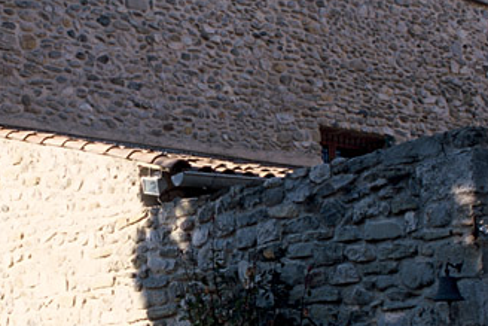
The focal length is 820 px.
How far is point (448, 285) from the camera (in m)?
3.91
